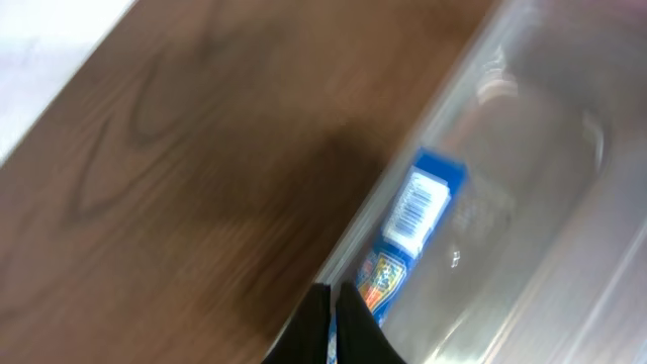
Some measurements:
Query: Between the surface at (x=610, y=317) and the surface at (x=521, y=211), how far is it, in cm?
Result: 9.0 centimeters.
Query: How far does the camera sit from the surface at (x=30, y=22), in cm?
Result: 26.0 centimeters.
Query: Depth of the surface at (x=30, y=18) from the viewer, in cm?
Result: 25.9 centimeters.
